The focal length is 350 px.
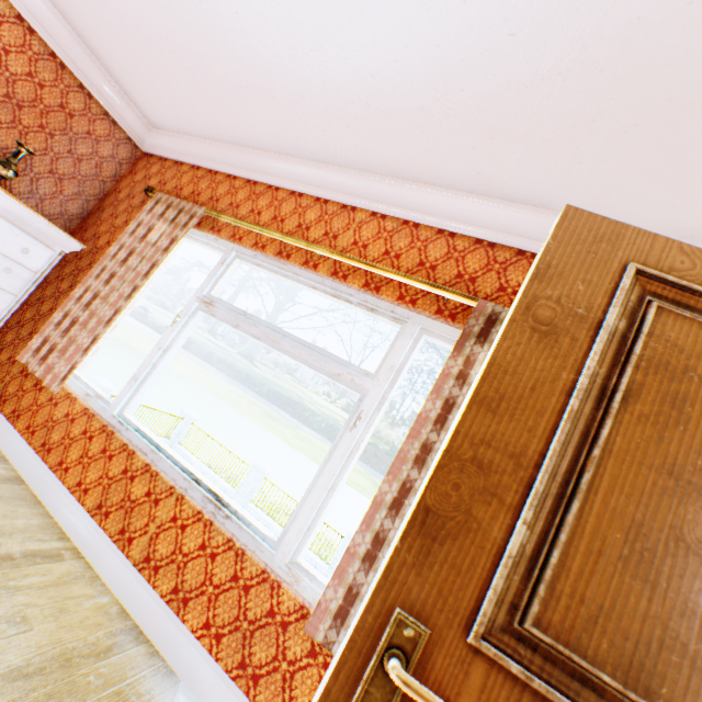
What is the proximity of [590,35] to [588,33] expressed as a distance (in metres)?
0.01

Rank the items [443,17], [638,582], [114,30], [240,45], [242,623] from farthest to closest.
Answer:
[114,30], [240,45], [242,623], [443,17], [638,582]

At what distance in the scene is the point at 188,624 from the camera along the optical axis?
1862 millimetres

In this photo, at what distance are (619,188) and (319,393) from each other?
73036mm

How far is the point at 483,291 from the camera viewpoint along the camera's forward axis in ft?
7.07

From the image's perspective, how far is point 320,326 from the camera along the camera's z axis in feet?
241

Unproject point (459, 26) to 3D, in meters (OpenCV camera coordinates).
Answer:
(0.48, -1.44, 1.56)

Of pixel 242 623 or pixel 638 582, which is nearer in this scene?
pixel 638 582

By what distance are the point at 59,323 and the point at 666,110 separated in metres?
4.17

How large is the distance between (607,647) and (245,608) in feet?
5.73

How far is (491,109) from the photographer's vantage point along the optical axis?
179 cm

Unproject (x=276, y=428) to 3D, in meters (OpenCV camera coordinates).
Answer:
(-15.25, 15.93, 72.31)

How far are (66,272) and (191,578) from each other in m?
3.15

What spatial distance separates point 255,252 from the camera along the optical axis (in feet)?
9.55

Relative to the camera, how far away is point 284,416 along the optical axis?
238 ft

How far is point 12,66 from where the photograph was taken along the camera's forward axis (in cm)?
292

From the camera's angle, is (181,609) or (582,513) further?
(181,609)

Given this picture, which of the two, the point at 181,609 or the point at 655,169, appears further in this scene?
the point at 181,609

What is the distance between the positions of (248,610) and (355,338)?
7194 centimetres

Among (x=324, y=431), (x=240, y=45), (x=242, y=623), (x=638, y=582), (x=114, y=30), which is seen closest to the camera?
(x=638, y=582)

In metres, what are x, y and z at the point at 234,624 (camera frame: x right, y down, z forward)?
(-0.60, 1.40, 1.80)

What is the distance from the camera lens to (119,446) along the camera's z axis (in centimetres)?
244

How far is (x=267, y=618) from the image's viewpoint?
5.82 ft
